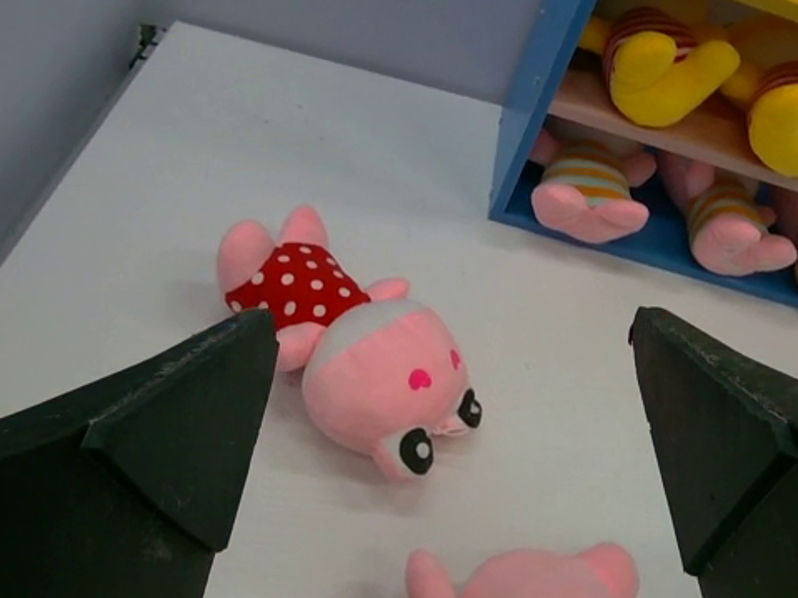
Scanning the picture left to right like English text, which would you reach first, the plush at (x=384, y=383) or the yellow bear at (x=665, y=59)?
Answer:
the plush
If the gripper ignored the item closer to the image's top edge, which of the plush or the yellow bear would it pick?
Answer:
the plush
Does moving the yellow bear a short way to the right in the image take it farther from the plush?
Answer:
yes
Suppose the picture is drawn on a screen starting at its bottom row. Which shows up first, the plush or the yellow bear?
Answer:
the plush
